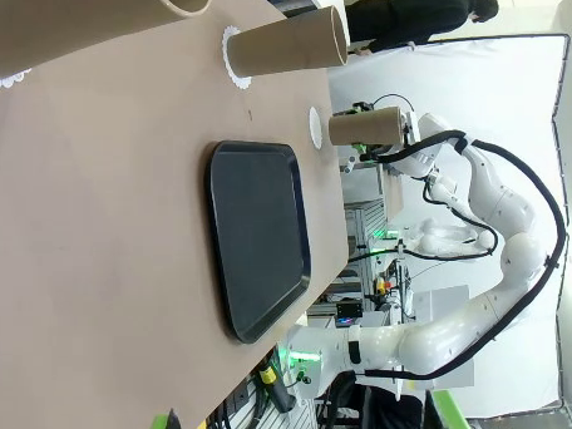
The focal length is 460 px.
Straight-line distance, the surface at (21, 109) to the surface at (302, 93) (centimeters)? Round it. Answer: approximately 72 centimetres
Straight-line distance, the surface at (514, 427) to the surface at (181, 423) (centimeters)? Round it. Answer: approximately 406 centimetres
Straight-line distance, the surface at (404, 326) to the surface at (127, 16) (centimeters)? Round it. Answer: approximately 101 centimetres
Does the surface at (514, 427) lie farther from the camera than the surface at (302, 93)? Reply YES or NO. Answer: YES
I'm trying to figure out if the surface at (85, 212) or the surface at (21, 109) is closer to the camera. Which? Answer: the surface at (21, 109)
